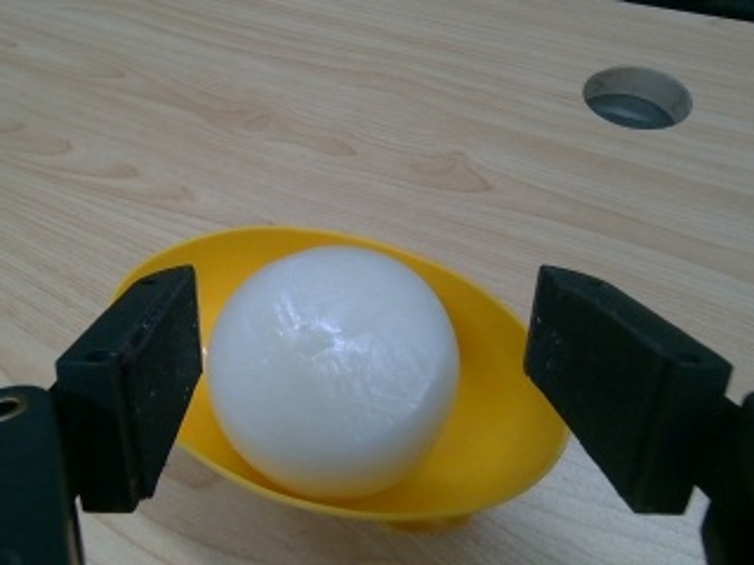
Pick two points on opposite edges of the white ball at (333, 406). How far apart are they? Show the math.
Real size ≈ 6.4 cm
Endpoints: (333, 248), (333, 495)
Apparent size = 495 - 248 = 247 px
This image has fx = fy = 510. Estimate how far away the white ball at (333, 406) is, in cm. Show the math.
Distance = focal length · real size / apparent size = 510 · 6.4 / 247 = 13.2 cm
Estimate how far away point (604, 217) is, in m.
0.218
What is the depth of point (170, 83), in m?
0.305
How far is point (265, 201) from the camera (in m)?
0.243
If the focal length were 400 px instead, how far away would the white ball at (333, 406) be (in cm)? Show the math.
Distance = focal length · real size / apparent size = 400 · 6.4 / 247 = 10.4 cm
